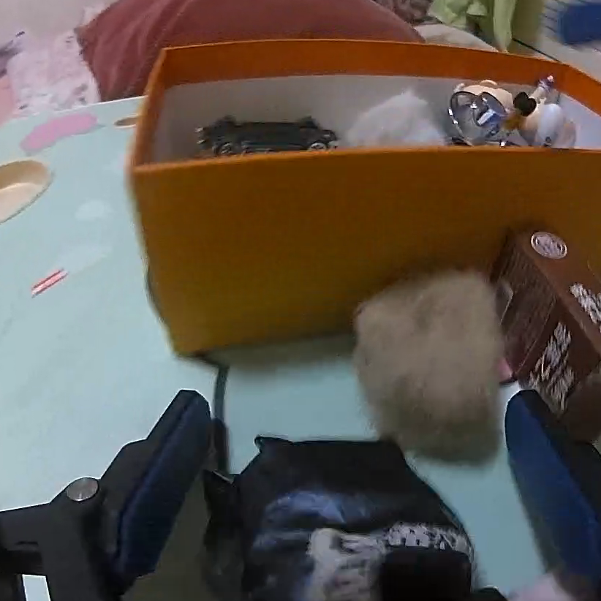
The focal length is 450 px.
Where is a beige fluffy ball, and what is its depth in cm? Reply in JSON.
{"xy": [425, 357], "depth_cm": 12.1}
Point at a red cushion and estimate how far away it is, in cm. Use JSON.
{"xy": [242, 14], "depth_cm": 33.1}
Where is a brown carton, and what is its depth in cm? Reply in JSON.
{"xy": [571, 335], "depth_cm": 11.8}
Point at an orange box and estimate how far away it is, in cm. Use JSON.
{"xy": [395, 233], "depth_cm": 13.4}
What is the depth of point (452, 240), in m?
0.143
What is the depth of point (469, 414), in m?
0.121
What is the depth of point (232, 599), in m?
0.083
